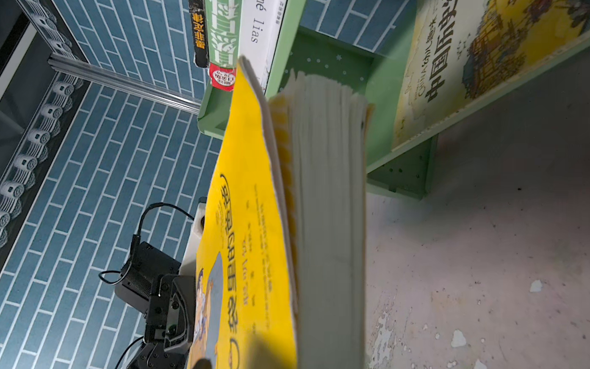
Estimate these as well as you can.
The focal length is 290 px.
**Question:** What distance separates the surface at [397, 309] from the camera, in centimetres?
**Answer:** ~44.7 centimetres

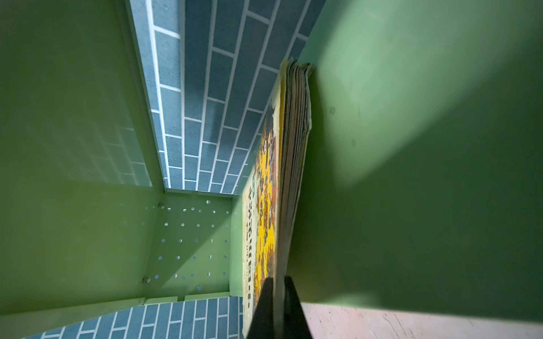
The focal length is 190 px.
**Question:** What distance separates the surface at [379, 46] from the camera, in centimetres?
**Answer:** ~8.3 centimetres

